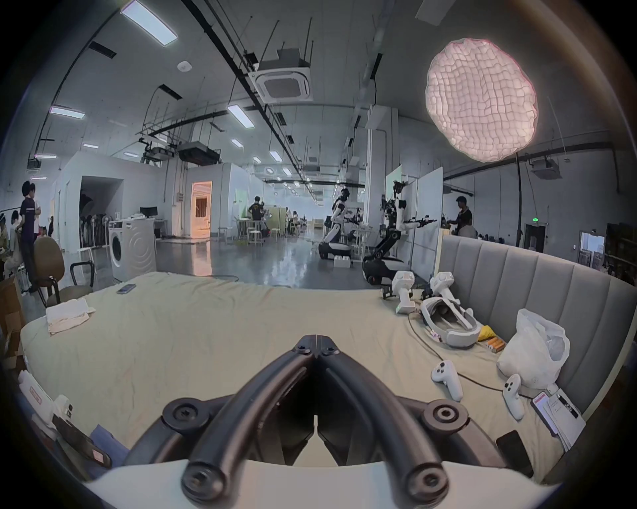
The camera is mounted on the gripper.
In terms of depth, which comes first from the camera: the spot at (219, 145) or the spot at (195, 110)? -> Going with the spot at (195, 110).
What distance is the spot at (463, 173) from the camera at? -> Approximately 5.68 m.
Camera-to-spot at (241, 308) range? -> About 0.74 m.
